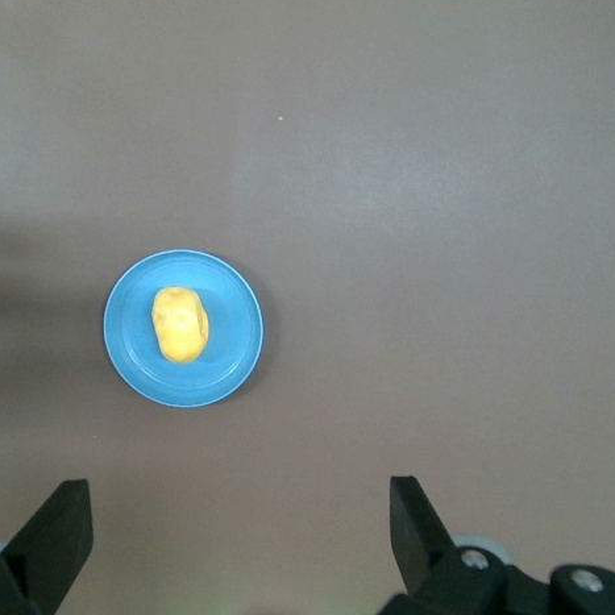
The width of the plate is one hundred ninety-nine millimetres.
